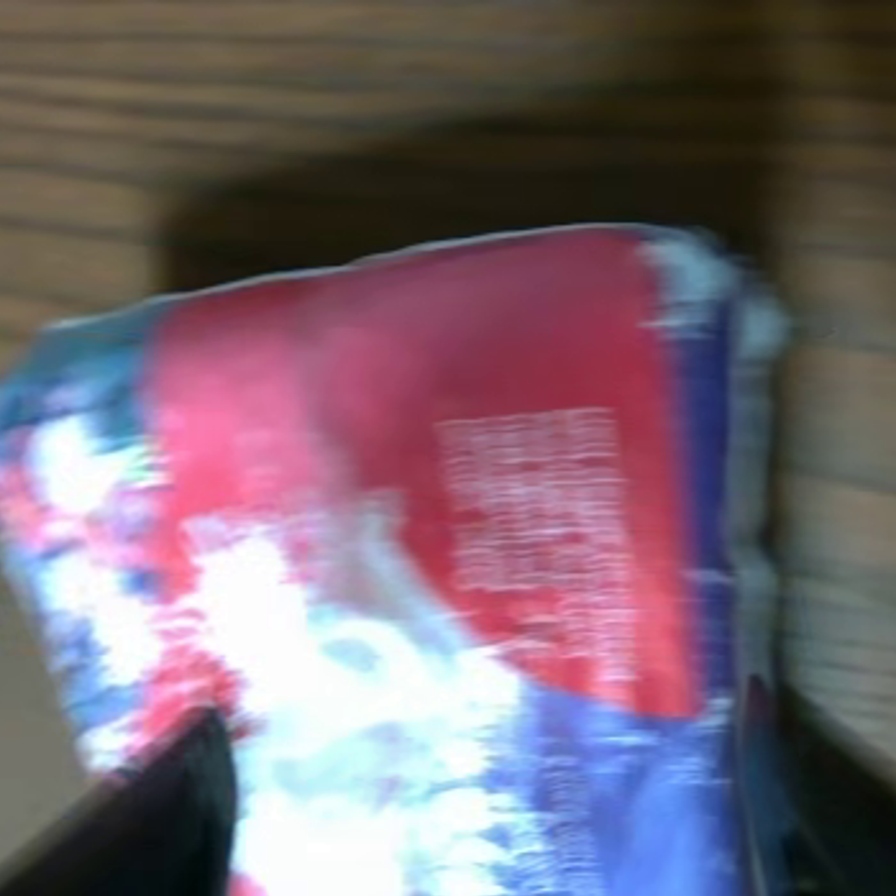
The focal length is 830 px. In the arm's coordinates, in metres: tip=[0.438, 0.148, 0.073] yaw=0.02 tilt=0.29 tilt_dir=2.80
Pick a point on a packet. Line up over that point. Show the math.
Packet: at (364, 485)
Spot straight below the gripper: (498, 678)
Error right in the image ≈ -0.019 m
Error up in the image ≈ 0.024 m
Image right, in the arm's axes = (cos(yaw), sin(yaw)) = (cos(0.02), sin(0.02)) = (1.000, 0.020)
Image up, in the arm's axes = (-sin(yaw), cos(yaw)) = (-0.020, 1.000)
Move = error right × image right + error up × image up = -0.019 × (1.000, 0.020) + 0.024 × (-0.020, 1.000) = (-0.019, 0.024) m
Target = tip + move = (0.438, 0.148) + (-0.019, 0.024) = (0.419, 0.172) m
Distance to move = √((-0.019)² + 0.024²) = 0.031 m
Lined up before moving (within 0.02 m)? 0.031 ≥ 0.02, so no
